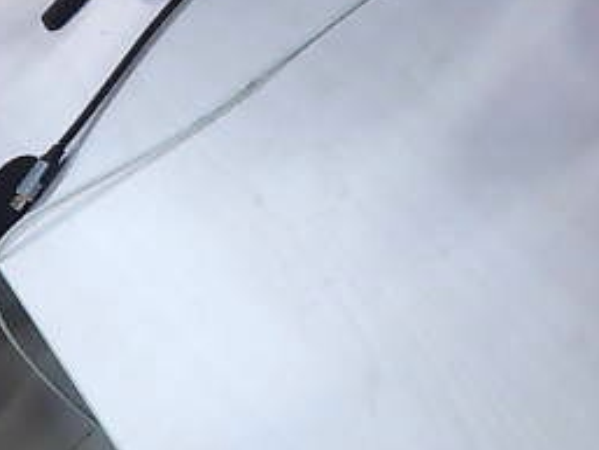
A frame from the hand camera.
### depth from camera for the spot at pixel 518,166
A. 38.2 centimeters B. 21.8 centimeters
A.

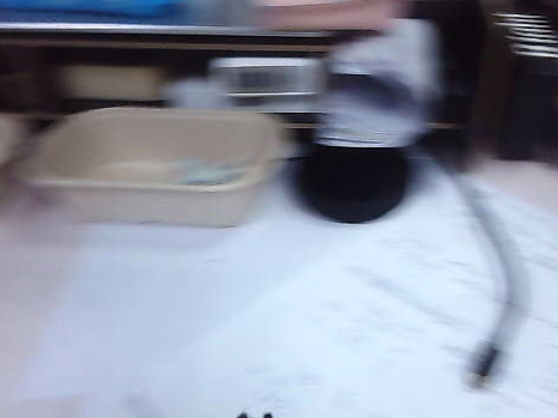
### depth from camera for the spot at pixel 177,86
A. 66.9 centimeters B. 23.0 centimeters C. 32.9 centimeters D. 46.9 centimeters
D.

